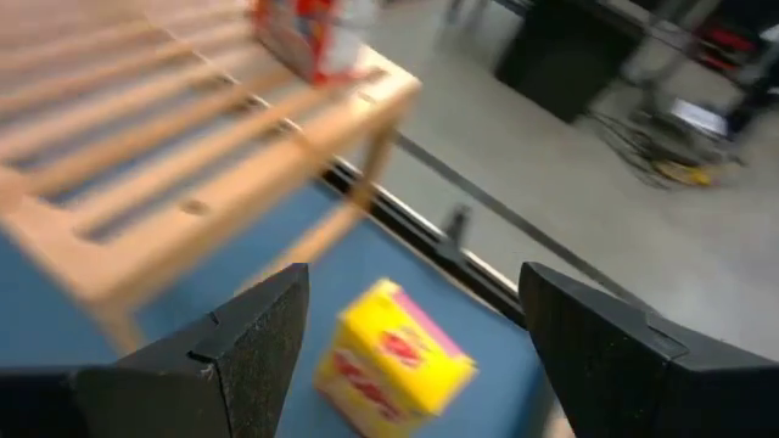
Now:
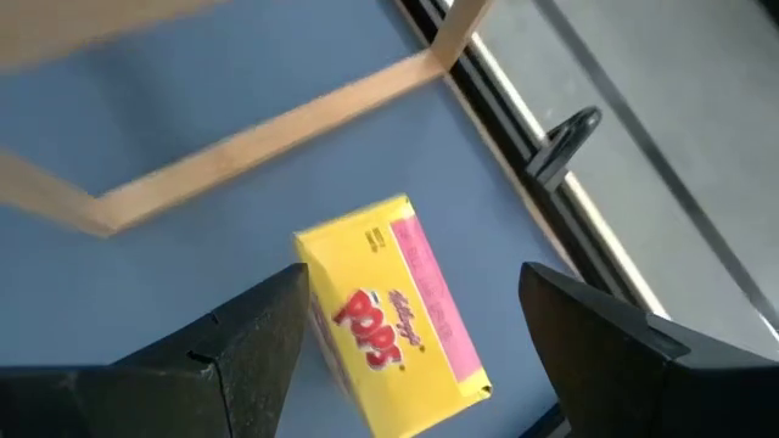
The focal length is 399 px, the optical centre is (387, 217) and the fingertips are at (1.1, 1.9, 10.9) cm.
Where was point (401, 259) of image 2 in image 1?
[401, 310]
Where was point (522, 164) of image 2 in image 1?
[436, 254]
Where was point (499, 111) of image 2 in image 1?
[409, 225]
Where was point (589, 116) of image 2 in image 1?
[464, 210]
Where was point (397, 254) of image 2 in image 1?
[398, 308]
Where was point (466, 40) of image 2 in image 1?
[375, 189]
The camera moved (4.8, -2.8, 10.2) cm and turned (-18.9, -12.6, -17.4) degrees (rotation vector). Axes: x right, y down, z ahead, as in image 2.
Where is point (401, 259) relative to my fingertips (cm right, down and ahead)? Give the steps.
Same point in image 1: (401, 310)
Lens distortion: small
With the camera's turn undone = (401, 310) rotated by (18.9, 12.6, 17.4) degrees = (480, 192)
Disparity in x = 480 − 401 = 79 px
Pixels from centre = 480 − 387 = 93 px
Depth = (focal length × move right − pixels from centre × move ahead) / disparity = (399 × 4.8 − 93 × 10.2) / 79 = (1915.2 − 948.6) / 79 = 966.6 / 79 = 12.2 cm
Right of the camera = (x − centre x) × depth / focal length = (401 − 387) × 12.2 / 399 = 0.4 cm
Down from the camera = (y − centre y) × depth / focal length = (259 − 217) × 12.2 / 399 = 1.3 cm
From the fingertips = (right, down, depth) − fingertips = (0.4, 1.3, 12.2) − (1.1, 1.9, 10.9) = (-0.7, -0.6, 1.3) cm
Would closing now pinch that exact spot? maybe
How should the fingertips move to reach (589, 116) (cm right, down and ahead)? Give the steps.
Same point in image 1: (464, 210)
Lens distortion: small
With the camera's turn undone = (464, 210) rotated by (18.9, 12.6, 17.4) degrees = (587, 111)
Disparity in y = 111 − 116 = -5 px, too small to triangulate
Depth by eye ≈ 25.7 cm
Right of the camera ≈ 13.2 cm
Down from the camera ≈ -6.6 cm
From the fingertips = (right, down, depth) − fingertips = (13.2, -6.6, 25.7) − (1.1, 1.9, 10.9) = (12.1, -8.5, 14.8) cm
Would closing now pinch that exact spot? no
